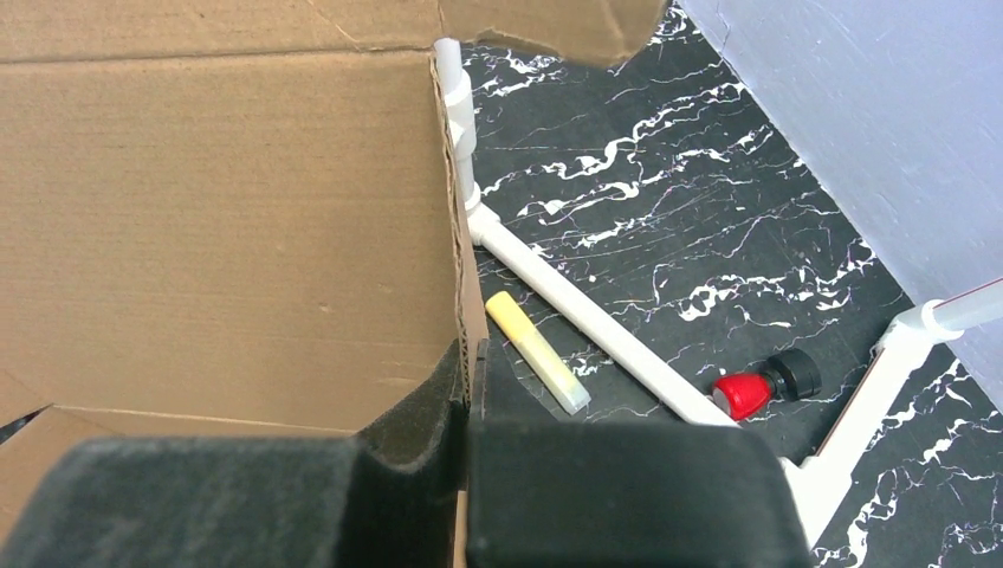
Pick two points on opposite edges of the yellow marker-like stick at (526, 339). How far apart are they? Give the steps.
Actual size ≈ 11.6 cm
Edge pixels: (493, 297), (581, 407)
Size in the image = √((581 − 493)² + (407 − 297)²) = 141 px
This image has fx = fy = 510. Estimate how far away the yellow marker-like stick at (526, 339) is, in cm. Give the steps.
Distance from the camera = focal length × actual size / size in the image = 510 × 11.6 / 141 = 42.0 cm
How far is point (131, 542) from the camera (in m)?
0.029
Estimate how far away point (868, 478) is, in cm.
41.0
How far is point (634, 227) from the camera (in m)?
0.484
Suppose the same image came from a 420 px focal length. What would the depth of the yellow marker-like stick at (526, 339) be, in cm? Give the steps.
Distance from the camera = focal length × actual size / size in the image = 420 × 11.6 / 141 = 34.6 cm
